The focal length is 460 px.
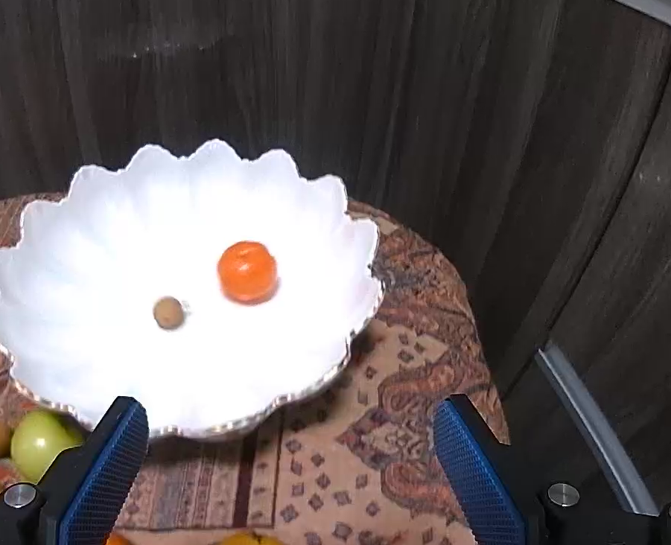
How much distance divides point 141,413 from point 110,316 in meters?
0.25

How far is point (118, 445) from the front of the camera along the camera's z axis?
0.283ft

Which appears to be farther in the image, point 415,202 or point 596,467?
point 415,202

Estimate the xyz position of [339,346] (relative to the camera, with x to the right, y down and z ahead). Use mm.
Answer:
(3, 44, 272)

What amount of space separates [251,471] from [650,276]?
319mm

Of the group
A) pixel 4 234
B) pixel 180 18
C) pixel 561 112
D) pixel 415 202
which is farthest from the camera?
pixel 415 202

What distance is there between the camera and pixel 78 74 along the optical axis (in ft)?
1.48

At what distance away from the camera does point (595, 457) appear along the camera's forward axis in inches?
14.13

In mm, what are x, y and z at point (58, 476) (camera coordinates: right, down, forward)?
(-53, 40, 71)

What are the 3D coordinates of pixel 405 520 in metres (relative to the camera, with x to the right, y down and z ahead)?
(0.044, 0.144, 0.239)

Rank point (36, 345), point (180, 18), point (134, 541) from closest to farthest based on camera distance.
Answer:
point (134, 541) < point (36, 345) < point (180, 18)

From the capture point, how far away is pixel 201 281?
0.36m

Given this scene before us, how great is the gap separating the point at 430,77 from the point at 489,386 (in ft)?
1.29

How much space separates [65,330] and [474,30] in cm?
48.2

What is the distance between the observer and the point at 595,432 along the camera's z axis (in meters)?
0.36

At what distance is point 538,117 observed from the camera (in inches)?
14.79

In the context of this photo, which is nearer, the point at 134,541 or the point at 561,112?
the point at 134,541

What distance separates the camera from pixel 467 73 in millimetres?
461

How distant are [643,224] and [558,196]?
9.4 cm

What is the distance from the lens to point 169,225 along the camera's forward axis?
38.5cm

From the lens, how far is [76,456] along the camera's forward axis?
0.08 metres

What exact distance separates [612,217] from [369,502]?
284 mm

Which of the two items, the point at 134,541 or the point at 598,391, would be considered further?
the point at 598,391
